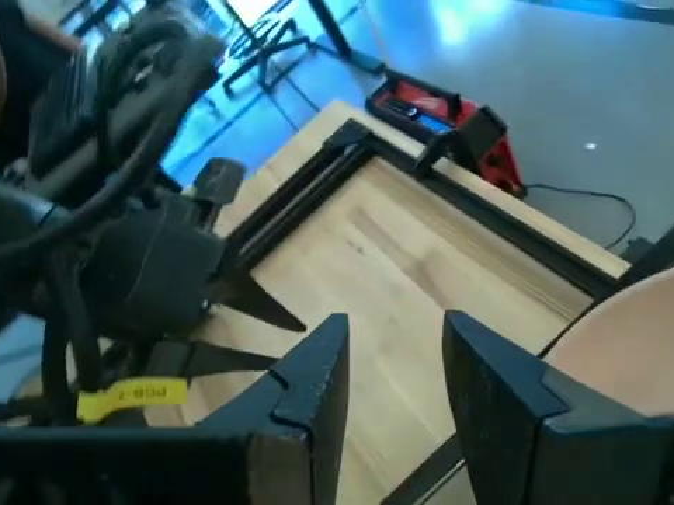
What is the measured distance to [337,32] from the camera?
2712 mm

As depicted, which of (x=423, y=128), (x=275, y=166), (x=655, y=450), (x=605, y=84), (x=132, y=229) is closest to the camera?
(x=655, y=450)

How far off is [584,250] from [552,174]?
123.9 centimetres

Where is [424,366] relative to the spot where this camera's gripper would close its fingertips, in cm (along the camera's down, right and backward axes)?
(9.1, 7.0, -32.7)

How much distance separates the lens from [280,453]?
4.1 centimetres

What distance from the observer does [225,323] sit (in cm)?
61.5

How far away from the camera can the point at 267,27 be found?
3088 mm

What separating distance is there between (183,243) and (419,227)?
37.4 centimetres

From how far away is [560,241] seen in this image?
0.423 m

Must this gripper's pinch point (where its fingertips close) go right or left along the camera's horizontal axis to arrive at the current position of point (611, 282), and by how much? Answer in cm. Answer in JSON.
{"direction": "right", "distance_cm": 21.6}

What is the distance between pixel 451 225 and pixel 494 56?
5.907 ft

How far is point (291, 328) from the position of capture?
0.303 m

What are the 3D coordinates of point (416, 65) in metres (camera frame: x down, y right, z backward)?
(-0.940, 0.400, -2.272)

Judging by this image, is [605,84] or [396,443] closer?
[396,443]

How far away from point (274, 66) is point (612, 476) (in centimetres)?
334.9

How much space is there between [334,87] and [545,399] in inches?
105.49

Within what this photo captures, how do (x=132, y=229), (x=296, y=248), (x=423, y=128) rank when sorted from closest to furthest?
1. (x=132, y=229)
2. (x=296, y=248)
3. (x=423, y=128)

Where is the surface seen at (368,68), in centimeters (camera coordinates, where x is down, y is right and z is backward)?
(-101.4, 17.6, -249.8)

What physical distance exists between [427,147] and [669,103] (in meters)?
1.362

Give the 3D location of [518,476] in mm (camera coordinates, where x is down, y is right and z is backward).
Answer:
(33, 27, -66)

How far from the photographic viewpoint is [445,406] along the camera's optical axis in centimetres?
40.5

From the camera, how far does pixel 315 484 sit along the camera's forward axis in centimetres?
6.0

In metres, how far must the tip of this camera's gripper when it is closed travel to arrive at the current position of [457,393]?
0.023

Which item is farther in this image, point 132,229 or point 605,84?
point 605,84

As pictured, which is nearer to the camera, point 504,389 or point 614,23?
point 504,389

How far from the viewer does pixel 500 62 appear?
6.436 ft

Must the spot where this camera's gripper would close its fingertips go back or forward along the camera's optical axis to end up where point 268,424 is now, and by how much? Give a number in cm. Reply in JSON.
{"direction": "back", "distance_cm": 5.1}
